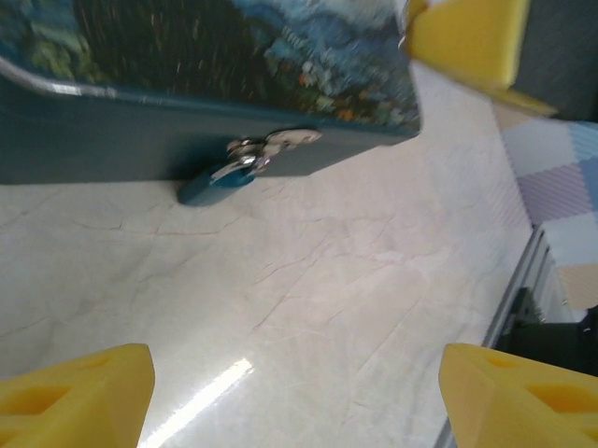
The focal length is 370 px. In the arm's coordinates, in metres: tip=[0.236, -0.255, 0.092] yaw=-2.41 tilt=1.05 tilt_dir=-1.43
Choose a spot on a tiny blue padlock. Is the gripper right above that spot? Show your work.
Tiny blue padlock: at (217, 182)
Spot straight below the gripper: (162, 362)
Gap right in the image ≈ 0.002 m
Gap up in the image ≈ 0.068 m
Image right, in the arm's axes = (cos(yaw), sin(yaw)) = (cos(-2.41), sin(-2.41)) = (-0.744, -0.668)
Image up, in the arm's axes = (-sin(yaw), cos(yaw)) = (0.668, -0.744)
Move = gap right · image right + gap up · image up = 0.002 · (-0.744, -0.668) + 0.068 · (0.668, -0.744) = (0.044, -0.052) m
Target = tip + move = (0.236, -0.255) + (0.044, -0.052) = (0.280, -0.307) m
Distance to move = √(0.044² + (-0.052)²) = 0.068 m
Lined up (within 0.02 m)? 0.068 ≥ 0.02, so no
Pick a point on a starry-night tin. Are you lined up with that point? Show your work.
Starry-night tin: at (234, 56)
Spot straight below the gripper: (162, 362)
Gap right in the image ≈ -0.026 m, after correcting for the viewing angle (in raw pixels, the point is right of the landing spot)
Gap up in the image ≈ 0.079 m
Image right, in the arm's axes = (cos(yaw), sin(yaw)) = (cos(-2.41), sin(-2.41)) = (-0.744, -0.668)
Image up, in the arm's axes = (-sin(yaw), cos(yaw)) = (0.668, -0.744)
Move = gap right · image right + gap up · image up = -0.026 · (-0.744, -0.668) + 0.079 · (0.668, -0.744) = (0.072, -0.041) m
Target = tip + move = (0.236, -0.255) + (0.072, -0.041) = (0.308, -0.296) m
Distance to move = √(0.072² + (-0.041)²) = 0.083 m
Lined up (within 0.02 m)? 0.083 ≥ 0.02, so no
